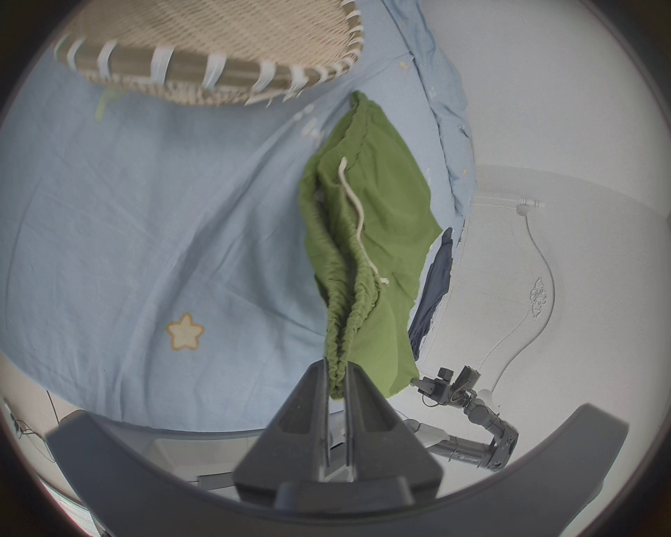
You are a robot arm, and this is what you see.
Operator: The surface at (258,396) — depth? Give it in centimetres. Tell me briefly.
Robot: Roughly 20.0 cm.
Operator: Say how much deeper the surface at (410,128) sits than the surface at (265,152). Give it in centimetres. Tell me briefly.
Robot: 18.7 cm.
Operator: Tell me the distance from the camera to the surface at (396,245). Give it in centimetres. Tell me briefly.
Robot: About 32.7 cm.
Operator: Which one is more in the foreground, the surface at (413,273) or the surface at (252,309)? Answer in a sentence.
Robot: The surface at (252,309) is closest.
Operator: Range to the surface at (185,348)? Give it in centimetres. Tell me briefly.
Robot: 13.0 cm from the camera.
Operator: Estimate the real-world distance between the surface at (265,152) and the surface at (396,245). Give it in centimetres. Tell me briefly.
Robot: Close to 26.4 cm.
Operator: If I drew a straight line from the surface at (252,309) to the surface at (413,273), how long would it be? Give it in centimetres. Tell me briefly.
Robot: Just about 36.3 cm.
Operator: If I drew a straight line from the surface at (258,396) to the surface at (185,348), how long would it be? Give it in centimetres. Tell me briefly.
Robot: Somewhere around 12.6 cm.
